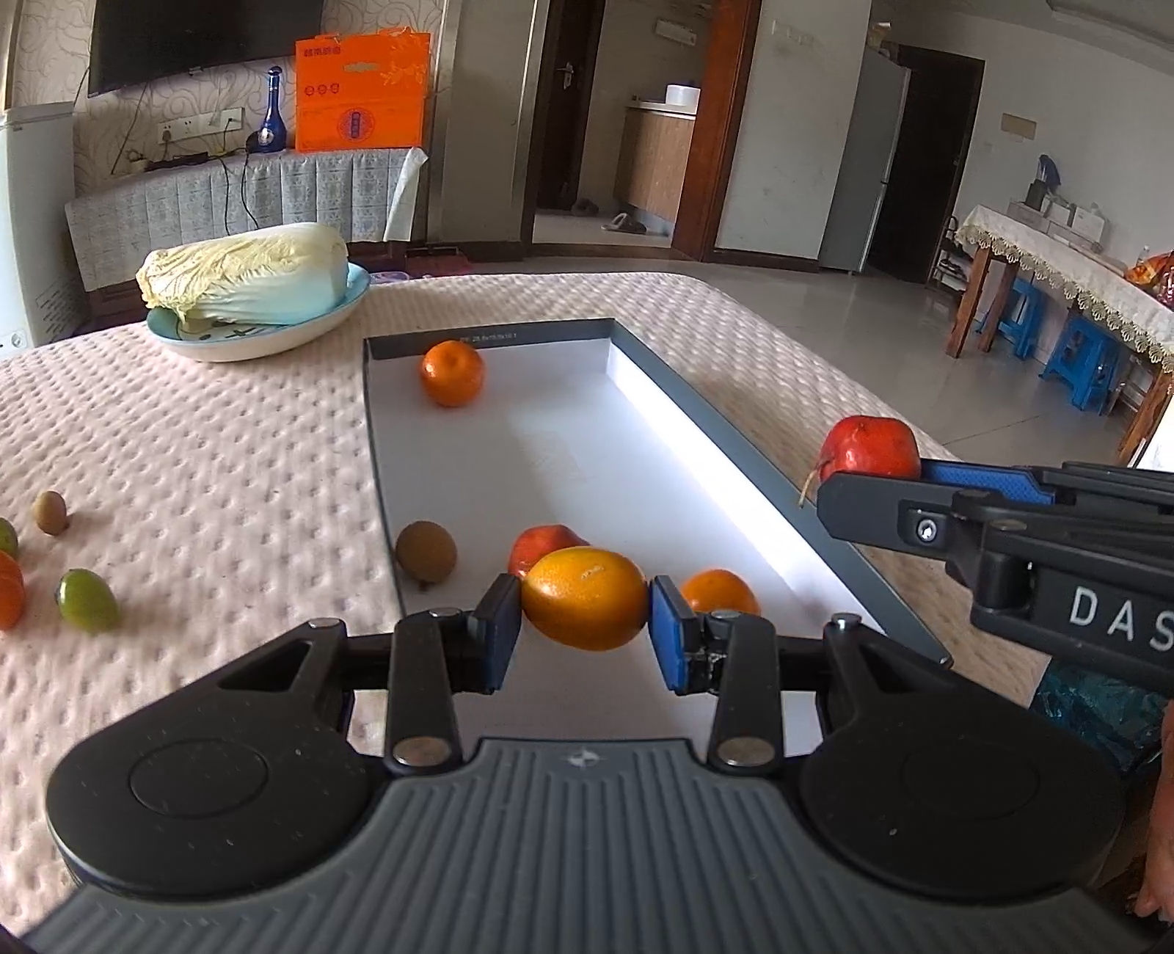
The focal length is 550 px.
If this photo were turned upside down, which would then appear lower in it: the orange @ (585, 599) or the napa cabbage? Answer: The napa cabbage.
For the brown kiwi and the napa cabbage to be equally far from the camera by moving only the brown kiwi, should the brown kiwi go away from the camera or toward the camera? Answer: Away from the camera.
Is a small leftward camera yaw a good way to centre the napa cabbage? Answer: Yes.
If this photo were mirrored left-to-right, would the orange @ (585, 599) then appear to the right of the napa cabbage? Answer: No.
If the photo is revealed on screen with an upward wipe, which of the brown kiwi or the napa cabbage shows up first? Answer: The brown kiwi.
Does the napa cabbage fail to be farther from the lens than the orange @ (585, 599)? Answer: No.
